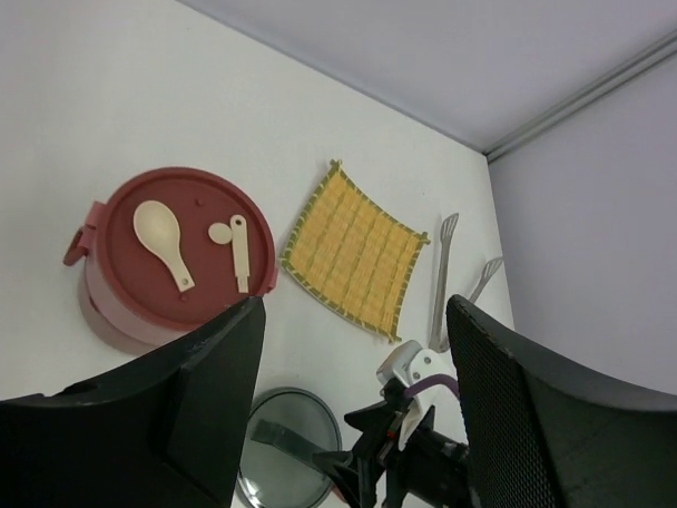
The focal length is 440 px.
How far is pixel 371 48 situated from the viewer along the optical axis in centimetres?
75.5

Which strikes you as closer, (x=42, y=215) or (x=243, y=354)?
(x=243, y=354)

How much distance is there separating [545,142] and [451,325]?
93.1 centimetres

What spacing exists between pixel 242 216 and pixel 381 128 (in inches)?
19.77

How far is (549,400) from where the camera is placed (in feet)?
0.228

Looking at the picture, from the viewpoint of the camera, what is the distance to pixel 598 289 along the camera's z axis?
77.6 centimetres

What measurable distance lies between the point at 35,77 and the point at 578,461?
626mm

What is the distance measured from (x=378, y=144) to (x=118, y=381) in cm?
76.8

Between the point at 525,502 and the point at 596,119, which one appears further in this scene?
the point at 596,119

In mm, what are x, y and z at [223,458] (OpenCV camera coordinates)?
(-28, 51, 108)

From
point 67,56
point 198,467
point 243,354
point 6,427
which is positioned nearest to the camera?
point 6,427

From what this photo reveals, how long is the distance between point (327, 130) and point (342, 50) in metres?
0.150

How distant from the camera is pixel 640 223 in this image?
0.736m

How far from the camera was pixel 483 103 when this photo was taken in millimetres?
886

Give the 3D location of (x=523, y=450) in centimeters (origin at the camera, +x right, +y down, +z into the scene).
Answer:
(3.5, 3.7, 8.1)

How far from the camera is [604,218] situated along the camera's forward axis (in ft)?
2.599

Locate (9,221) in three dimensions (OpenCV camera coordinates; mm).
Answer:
(-330, -33, 440)

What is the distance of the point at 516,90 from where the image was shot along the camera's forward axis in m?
0.857

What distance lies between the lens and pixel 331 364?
23.35 inches

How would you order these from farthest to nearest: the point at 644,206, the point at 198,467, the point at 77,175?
the point at 644,206, the point at 77,175, the point at 198,467

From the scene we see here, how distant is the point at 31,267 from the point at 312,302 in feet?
1.065

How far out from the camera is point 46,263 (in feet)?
1.462

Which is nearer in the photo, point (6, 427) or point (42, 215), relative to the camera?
point (6, 427)
